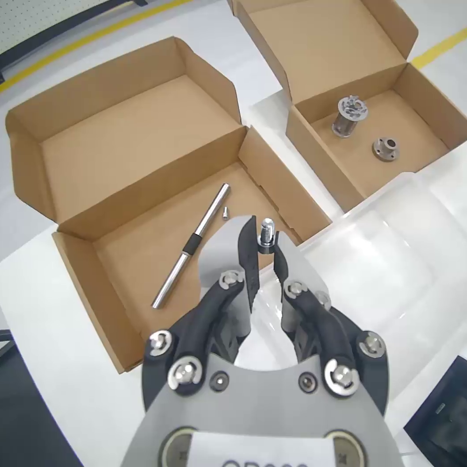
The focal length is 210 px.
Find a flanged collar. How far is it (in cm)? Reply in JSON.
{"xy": [386, 147], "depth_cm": 39.8}
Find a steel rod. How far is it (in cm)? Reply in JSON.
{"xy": [195, 245], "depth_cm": 33.5}
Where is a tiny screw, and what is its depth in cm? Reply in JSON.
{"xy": [226, 212], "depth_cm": 36.0}
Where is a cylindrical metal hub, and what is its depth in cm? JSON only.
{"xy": [350, 116], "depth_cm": 37.3}
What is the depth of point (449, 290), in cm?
32.6
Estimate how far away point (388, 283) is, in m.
0.354
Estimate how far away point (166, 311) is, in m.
0.315
